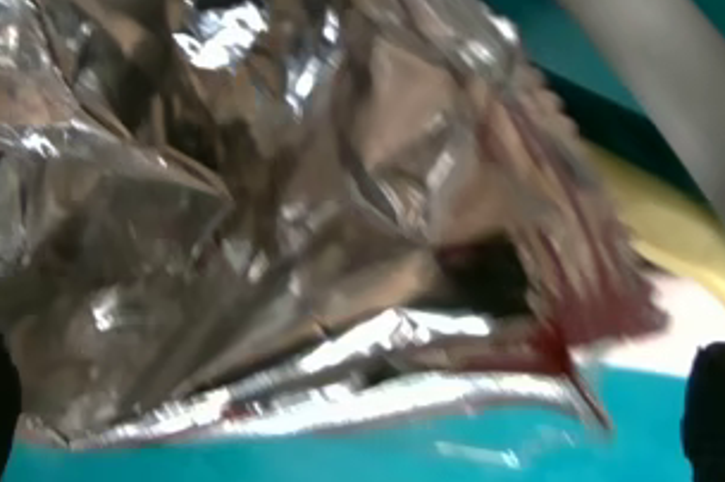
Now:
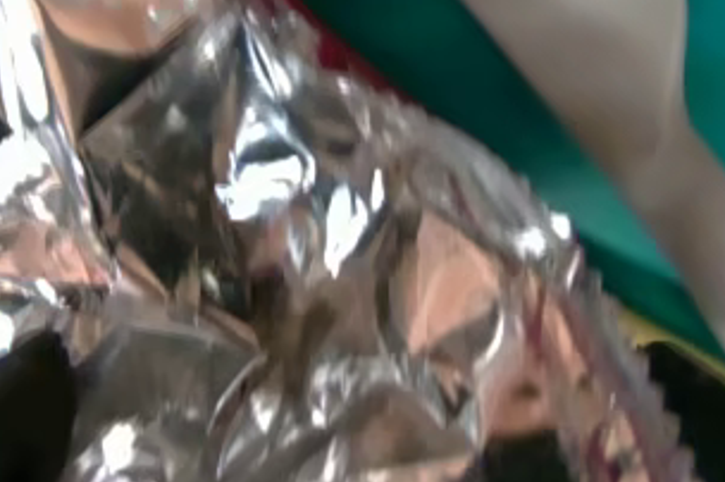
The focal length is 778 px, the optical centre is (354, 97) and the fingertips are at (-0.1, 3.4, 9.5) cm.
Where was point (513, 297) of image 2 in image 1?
[463, 106]
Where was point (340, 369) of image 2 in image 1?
[305, 202]
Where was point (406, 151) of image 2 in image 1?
out of view
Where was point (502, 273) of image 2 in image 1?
[451, 85]
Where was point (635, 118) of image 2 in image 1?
out of view
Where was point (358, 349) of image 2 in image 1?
[321, 181]
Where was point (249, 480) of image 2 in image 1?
[222, 317]
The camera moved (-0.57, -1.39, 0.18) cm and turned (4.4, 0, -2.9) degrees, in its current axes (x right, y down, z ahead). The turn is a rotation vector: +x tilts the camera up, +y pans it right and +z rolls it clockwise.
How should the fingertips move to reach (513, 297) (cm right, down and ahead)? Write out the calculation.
Same point in image 1: (463, 106)
Lens distortion: small
Without the rotation = (463, 106) rotated by (-4.4, 0, 2.9) degrees = (461, 171)
Shift in y = 171 - 297 = -126 px
Pixels from centre = 171 - 97 = 74 px
Depth = (focal length * move down - pixels from centre * move ahead) / shift = (778 * (-1.39) - 74 * 0.18) / (-126) = (-1081.42 - 13.32) / (-126) = -1094.74 / (-126) = 8.7 cm
Right of the camera = (x - centre x) * depth / focal length = (513 - 354) * 8.7 / 778 = 1.8 cm
Down from the camera = (y - centre y) * depth / focal length = (297 - 97) * 8.7 / 778 = 2.2 cm
From the fingertips = (right, down, depth) - fingertips = (1.8, 2.2, 8.7) - (-0.1, 3.4, 9.5) = (1.9, -1.2, -0.8) cm
If I closed now, would that point be between the fingertips? maybe
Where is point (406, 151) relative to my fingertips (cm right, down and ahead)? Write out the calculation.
Same point in image 1: out of view, so can't triangulate
Estimated depth ~ 8.0 cm
Right of the camera = (x - centre x) * depth / focal length = (406 - 354) * 8.0 / 778 = 0.5 cm
Down from the camera = (y - centre y) * depth / focal length = (151 - 97) * 8.0 / 778 = 0.6 cm
From the fingertips = (right, down, depth) - fingertips = (0.5, 0.6, 8.0) - (-0.1, 3.4, 9.5) = (0.6, -2.8, -1.5) cm
If I closed now, would that point be between the fingertips? no
